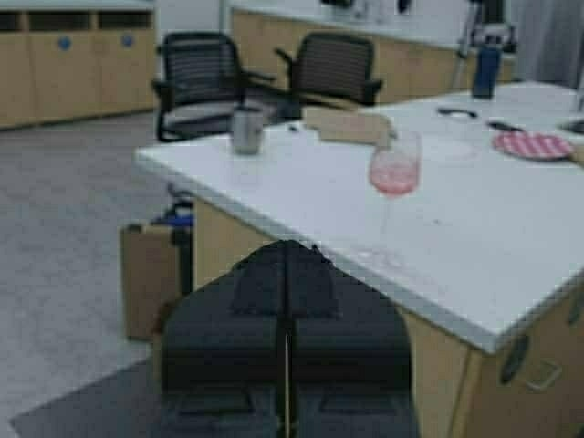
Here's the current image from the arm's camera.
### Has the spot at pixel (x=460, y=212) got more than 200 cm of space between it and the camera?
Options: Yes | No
No

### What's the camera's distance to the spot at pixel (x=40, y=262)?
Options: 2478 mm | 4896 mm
2478 mm

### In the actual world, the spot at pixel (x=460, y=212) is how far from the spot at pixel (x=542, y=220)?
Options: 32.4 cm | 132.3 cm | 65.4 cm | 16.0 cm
16.0 cm

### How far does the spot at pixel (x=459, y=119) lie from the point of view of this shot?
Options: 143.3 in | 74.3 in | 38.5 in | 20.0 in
74.3 in

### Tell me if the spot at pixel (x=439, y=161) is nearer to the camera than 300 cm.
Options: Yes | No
Yes

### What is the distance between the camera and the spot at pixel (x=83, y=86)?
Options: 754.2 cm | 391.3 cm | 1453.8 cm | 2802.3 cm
391.3 cm

